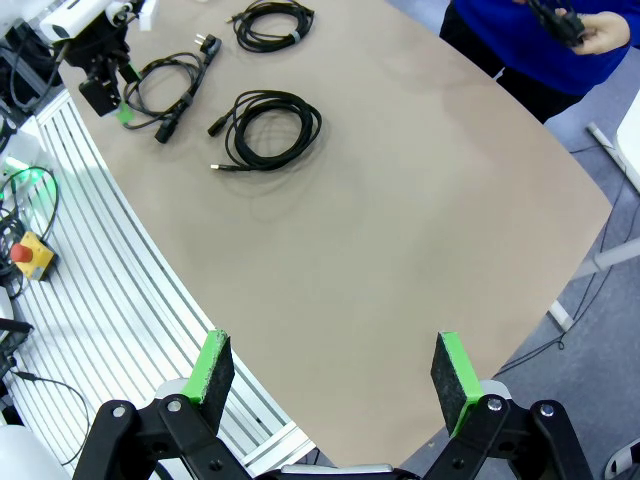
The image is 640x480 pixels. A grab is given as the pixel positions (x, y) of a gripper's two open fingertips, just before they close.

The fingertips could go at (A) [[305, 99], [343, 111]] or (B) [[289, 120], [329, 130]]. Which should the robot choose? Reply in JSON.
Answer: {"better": "B", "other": "misses"}

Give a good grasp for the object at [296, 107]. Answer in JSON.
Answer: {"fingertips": [[228, 150], [254, 142]]}

